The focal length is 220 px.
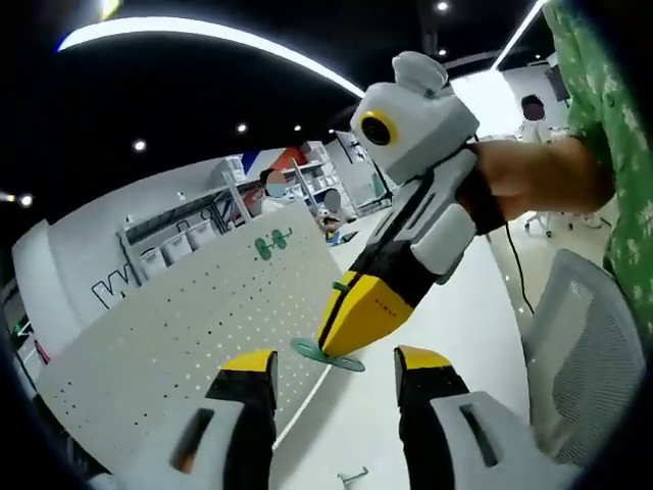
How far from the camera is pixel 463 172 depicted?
8.9cm

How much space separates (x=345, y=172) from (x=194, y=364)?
5517 millimetres

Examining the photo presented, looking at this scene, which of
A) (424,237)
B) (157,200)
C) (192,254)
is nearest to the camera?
(424,237)

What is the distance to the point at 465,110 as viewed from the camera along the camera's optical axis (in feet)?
0.298

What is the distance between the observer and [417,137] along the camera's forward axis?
0.104 meters

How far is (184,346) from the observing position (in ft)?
0.768

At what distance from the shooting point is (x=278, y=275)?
41.8 centimetres

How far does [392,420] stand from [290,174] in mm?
3906

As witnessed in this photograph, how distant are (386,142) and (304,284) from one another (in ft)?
1.278

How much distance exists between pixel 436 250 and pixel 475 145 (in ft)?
0.277

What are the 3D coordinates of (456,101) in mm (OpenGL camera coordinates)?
(75, 89, -90)

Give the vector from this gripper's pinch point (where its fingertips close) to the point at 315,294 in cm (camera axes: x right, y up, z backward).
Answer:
(-3.5, -5.2, -36.9)

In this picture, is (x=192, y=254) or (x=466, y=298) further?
(x=466, y=298)

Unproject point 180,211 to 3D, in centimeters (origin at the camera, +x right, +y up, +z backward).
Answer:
(-180.1, 45.4, -207.2)

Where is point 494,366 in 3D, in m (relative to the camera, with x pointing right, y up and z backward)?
(0.276, -0.198, -0.247)

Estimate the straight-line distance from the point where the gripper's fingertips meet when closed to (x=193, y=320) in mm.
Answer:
249

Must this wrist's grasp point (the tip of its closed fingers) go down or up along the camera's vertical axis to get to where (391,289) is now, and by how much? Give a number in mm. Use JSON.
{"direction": "up", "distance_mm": 33}

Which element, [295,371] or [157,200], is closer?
[295,371]

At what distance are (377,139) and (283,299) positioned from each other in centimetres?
35.8

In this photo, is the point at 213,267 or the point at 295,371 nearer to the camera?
the point at 213,267

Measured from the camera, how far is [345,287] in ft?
0.386

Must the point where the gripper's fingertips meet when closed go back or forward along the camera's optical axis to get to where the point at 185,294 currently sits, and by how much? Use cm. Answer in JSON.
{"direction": "forward", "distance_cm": 13.5}

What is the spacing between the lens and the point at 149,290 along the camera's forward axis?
0.215 m

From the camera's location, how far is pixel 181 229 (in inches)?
91.10

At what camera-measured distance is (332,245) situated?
162.7 cm

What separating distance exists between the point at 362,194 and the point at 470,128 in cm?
465.4

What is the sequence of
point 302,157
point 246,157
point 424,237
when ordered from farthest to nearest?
point 302,157
point 246,157
point 424,237
